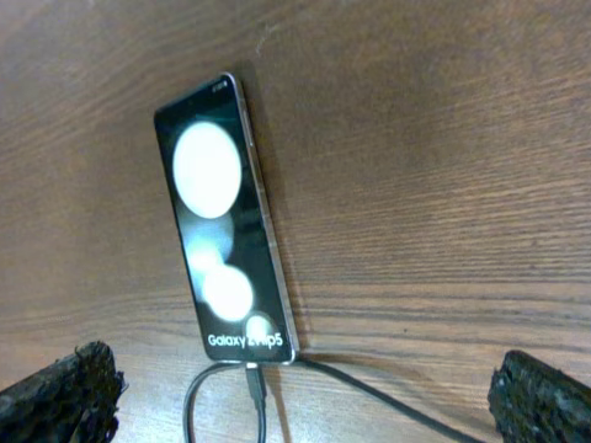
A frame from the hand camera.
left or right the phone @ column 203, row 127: left
